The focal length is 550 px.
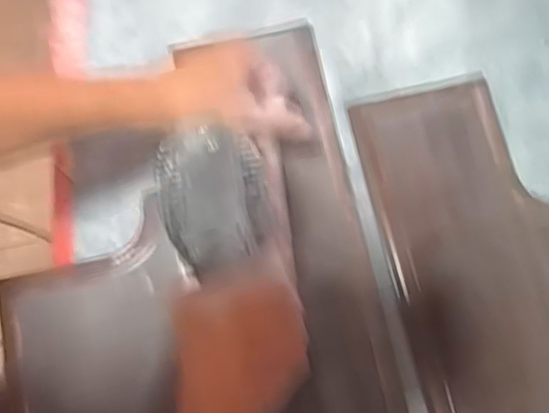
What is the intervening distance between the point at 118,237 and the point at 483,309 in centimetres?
39.7

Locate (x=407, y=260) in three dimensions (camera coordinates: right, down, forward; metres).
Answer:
(0.147, 0.060, 0.607)

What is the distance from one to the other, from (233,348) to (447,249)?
1.005ft

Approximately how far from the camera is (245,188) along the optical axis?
391mm

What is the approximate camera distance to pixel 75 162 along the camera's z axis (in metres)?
0.610

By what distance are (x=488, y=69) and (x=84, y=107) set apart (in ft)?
1.488

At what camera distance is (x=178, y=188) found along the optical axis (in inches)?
15.33

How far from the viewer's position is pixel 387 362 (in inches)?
23.40

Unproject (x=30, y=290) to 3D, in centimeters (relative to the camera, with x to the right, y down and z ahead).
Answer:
(-24.8, 8.5, 56.7)

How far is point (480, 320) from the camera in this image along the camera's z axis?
0.589 meters

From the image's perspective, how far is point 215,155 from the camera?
0.391m

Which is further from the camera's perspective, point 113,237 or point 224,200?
point 113,237

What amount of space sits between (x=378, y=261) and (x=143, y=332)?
262mm

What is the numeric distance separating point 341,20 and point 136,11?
23.9 cm

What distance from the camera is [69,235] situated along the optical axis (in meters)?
0.591

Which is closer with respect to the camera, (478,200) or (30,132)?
(30,132)

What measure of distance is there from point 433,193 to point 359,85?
0.480 ft

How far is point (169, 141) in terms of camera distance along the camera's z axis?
0.407 m

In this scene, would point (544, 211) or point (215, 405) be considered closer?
point (215, 405)

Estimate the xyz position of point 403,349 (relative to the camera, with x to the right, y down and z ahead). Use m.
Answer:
(0.140, 0.155, 0.596)

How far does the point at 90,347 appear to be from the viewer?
57.4 centimetres
